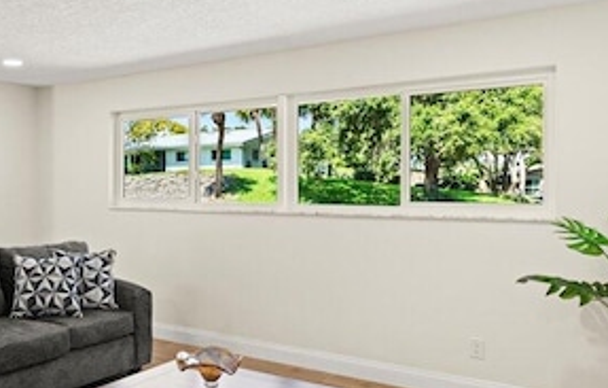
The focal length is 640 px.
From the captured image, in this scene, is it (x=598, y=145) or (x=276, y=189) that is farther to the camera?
(x=276, y=189)

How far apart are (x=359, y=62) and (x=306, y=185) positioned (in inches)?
37.5

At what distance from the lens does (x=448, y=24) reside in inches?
172

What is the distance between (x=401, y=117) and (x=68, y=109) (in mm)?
3193

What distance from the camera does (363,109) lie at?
15.6ft

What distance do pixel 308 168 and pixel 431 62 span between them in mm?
1127

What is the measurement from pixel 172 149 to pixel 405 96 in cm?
205

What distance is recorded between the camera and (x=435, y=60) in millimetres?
4415

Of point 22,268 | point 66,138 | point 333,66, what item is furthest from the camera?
point 66,138

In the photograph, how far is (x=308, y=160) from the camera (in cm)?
495

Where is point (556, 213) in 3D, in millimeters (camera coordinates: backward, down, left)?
(-4121, 118, -1387)

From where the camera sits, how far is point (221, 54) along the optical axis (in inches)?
194

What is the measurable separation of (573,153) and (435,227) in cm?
86

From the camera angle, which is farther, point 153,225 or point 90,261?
point 153,225

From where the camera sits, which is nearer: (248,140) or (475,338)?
(475,338)

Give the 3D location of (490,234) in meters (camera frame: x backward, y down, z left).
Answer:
(-4.26, 0.25, -1.08)

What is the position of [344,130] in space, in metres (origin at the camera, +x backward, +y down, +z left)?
(-4.82, -0.45, -0.25)

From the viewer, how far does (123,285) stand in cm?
431

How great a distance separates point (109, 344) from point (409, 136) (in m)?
2.43

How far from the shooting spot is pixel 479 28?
4.30 metres

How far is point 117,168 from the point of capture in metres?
5.79

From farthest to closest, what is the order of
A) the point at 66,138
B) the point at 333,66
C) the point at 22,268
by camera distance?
the point at 66,138 > the point at 333,66 > the point at 22,268

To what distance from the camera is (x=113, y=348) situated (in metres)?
3.99
